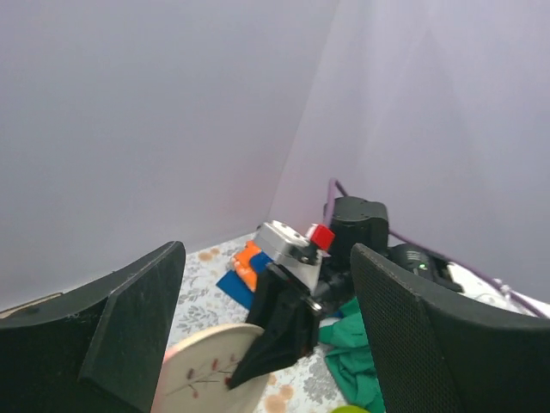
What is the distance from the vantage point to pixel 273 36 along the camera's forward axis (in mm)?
793

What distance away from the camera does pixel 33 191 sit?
63.0 centimetres

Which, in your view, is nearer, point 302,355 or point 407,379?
point 407,379

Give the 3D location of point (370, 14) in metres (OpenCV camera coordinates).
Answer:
(0.248, -0.472, 0.806)

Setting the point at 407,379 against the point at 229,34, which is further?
the point at 229,34

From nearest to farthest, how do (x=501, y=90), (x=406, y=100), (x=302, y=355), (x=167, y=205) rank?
(x=302, y=355) < (x=501, y=90) < (x=406, y=100) < (x=167, y=205)

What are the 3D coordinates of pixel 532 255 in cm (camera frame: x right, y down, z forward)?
(53.0, 9.3, 66.8)

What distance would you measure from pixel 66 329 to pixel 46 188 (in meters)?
0.701

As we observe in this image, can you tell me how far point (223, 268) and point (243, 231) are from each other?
0.714 ft

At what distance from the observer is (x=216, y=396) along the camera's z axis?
1.121 ft

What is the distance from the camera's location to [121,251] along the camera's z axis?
2.779 ft

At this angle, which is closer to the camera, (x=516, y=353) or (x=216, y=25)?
(x=516, y=353)

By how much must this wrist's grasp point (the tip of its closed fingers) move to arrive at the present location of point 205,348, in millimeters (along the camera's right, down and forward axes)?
(-54, 105, 149)

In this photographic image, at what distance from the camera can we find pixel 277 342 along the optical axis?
1.108ft

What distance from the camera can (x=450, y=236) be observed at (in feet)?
2.546

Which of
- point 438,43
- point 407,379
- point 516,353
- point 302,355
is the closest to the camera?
point 516,353

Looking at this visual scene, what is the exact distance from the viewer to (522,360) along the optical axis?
0.050 m

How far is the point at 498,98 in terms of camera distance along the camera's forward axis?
65.5 cm

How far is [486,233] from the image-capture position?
2.362 feet

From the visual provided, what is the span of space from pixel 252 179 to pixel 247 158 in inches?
3.41

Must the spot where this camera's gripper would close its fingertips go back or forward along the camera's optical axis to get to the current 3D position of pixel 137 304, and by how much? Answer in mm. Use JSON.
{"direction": "back", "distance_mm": 50}

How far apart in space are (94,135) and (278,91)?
477 millimetres

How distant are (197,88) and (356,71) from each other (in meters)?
0.413

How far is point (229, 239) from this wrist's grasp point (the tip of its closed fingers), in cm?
99.6

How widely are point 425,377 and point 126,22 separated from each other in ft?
2.203

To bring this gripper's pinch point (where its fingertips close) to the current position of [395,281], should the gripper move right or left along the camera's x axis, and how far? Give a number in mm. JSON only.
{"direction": "right", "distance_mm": 38}

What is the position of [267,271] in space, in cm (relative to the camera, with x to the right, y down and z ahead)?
(-0.1, 6.1, 33.5)
